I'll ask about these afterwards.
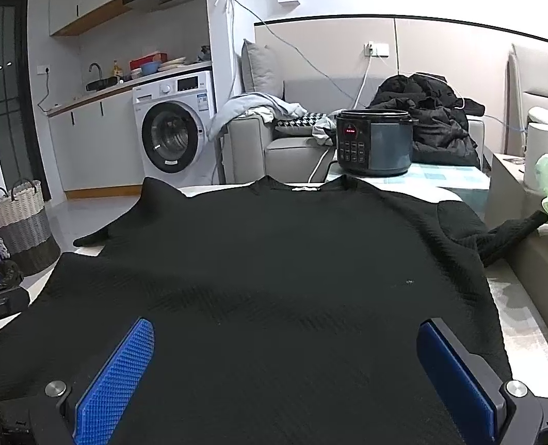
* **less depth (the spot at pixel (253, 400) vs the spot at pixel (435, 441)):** the spot at pixel (435, 441)
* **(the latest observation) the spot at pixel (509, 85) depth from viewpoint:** 76.3 inches
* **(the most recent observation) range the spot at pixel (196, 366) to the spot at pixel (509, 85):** 116.2 inches
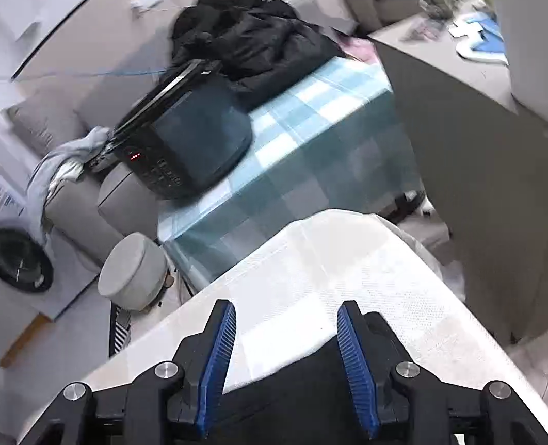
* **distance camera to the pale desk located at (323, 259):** 10.3 inches
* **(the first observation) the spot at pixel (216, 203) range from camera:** 22.3 inches
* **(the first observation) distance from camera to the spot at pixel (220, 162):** 86.5 inches
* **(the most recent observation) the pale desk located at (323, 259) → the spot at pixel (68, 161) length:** 54.5 inches
